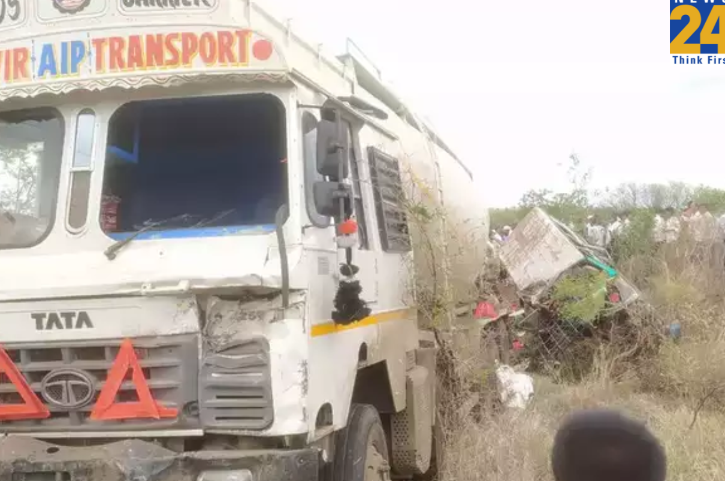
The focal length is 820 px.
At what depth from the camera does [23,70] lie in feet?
13.9

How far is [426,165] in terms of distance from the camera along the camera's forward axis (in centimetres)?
771

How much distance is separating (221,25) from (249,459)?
210cm

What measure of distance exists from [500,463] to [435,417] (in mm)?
797

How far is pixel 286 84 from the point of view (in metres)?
4.09

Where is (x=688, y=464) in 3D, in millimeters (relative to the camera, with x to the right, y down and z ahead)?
(2427, 1670, 6143)

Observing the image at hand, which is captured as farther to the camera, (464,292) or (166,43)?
(464,292)

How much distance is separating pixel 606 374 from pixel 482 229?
90.0 inches

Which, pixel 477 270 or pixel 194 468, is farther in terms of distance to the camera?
pixel 477 270

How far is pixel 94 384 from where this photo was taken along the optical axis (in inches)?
151

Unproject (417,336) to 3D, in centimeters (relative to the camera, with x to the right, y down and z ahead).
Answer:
(44, 77, 656)

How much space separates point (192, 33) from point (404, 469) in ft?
11.3

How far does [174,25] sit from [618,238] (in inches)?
392

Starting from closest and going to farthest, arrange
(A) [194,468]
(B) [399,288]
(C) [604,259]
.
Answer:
(A) [194,468] < (B) [399,288] < (C) [604,259]

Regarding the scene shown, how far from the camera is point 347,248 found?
171 inches

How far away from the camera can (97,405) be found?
3804 millimetres

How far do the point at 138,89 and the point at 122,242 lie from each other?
802 mm

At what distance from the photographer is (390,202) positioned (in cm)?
606

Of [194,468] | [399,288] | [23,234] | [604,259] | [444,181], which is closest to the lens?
[194,468]

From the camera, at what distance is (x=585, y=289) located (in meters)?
9.91

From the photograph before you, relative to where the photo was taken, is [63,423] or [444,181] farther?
[444,181]

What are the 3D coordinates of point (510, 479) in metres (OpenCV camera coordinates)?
(1.03, 1.67, 5.77)

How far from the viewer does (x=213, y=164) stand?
4699mm
